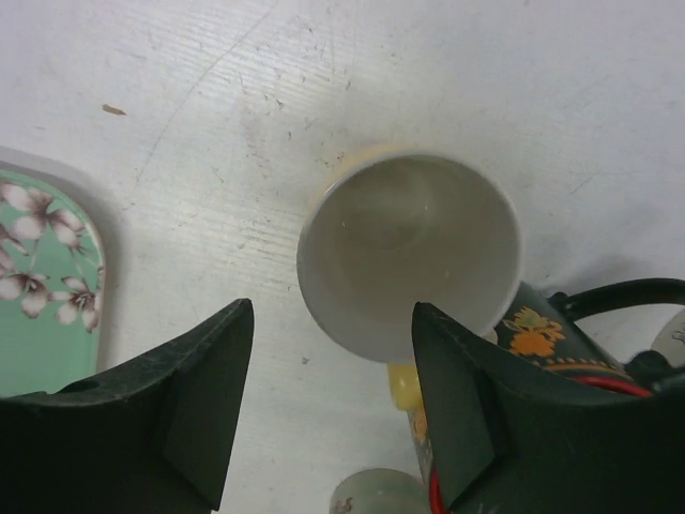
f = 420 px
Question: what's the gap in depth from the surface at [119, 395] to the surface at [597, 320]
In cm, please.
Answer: approx. 20.6 centimetres

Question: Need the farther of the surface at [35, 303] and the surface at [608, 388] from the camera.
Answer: the surface at [35, 303]

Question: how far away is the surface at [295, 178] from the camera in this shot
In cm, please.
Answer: approx. 23.8 centimetres

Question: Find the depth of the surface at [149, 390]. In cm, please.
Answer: approx. 6.9 centimetres

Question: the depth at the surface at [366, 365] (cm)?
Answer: approx. 27.7 centimetres

